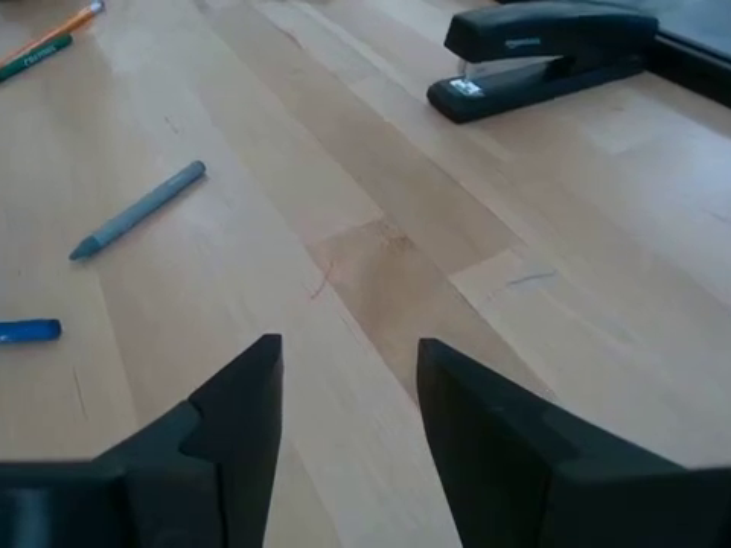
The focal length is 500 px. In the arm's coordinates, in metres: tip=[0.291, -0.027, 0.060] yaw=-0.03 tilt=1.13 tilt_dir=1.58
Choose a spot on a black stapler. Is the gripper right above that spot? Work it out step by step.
Black stapler: at (600, 35)
Where the gripper would land: (357, 481)
Offset right in the image ≈ 0.171 m
Offset up in the image ≈ 0.257 m
Image right, in the arm's axes = (cos(yaw), sin(yaw)) = (cos(-0.03), sin(-0.03)) = (1.000, -0.030)
Image up, in the arm's axes = (-sin(yaw), cos(yaw)) = (0.030, 1.000)
Move = offset right × image right + offset up × image up = 0.171 × (1.000, -0.030) + 0.257 × (0.030, 1.000) = (0.179, 0.252) m
Goal = tip + move = (0.291, -0.027) + (0.179, 0.252) = (0.470, 0.225) m
Length of the move = √(0.179² + 0.252²) = 0.309 m
Lined up (within 0.02 m)? 0.309 ≥ 0.02, so no
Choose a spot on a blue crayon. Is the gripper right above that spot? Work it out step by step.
Blue crayon: at (31, 329)
Where the gripper would land: (357, 481)
Offset right in the image ≈ -0.129 m
Offset up in the image ≈ 0.060 m
Image right, in the arm's axes = (cos(yaw), sin(yaw)) = (cos(-0.03), sin(-0.03)) = (1.000, -0.030)
Image up, in the arm's axes = (-sin(yaw), cos(yaw)) = (0.030, 1.000)
Move = offset right × image right + offset up × image up = -0.129 × (1.000, -0.030) + 0.060 × (0.030, 1.000) = (-0.127, 0.064) m
Goal = tip + move = (0.291, -0.027) + (-0.127, 0.064) = (0.164, 0.037) m
Length of the move = √((-0.127)² + 0.064²) = 0.142 m
Lined up (within 0.02 m)? 0.142 ≥ 0.02, so no
